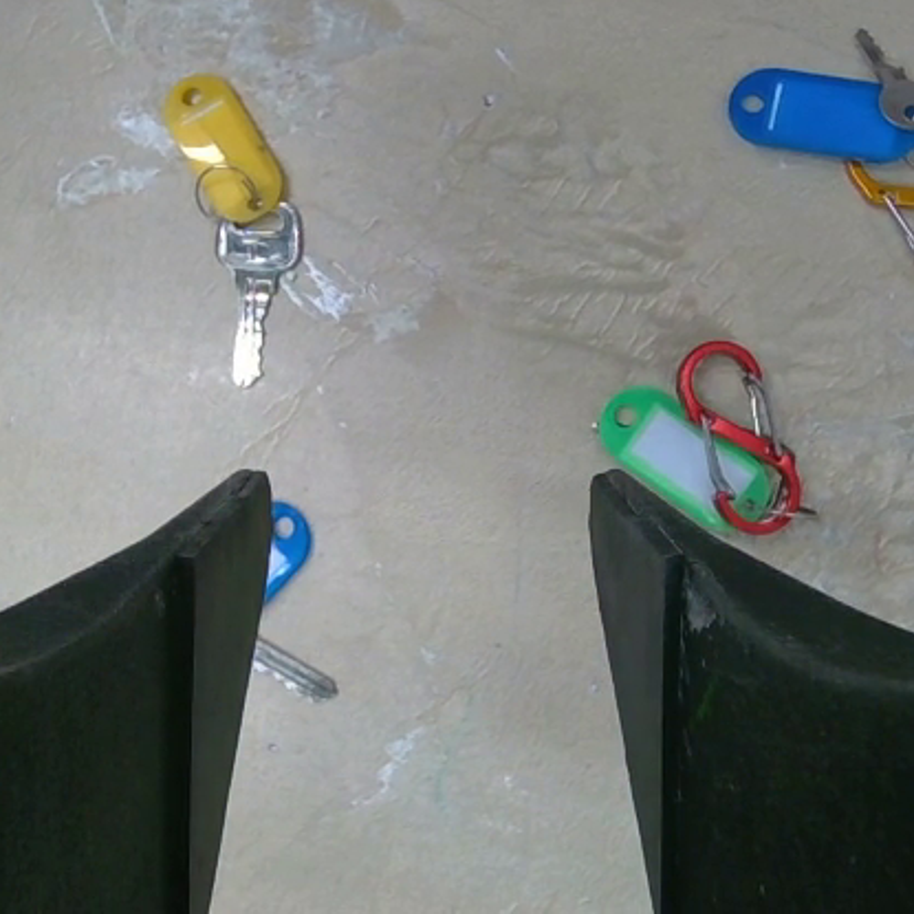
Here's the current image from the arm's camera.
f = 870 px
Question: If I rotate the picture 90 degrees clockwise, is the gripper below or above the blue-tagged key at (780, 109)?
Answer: above

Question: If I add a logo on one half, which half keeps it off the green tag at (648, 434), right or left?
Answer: left

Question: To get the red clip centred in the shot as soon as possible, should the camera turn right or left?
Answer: right

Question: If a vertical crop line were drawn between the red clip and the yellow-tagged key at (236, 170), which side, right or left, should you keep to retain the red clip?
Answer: right

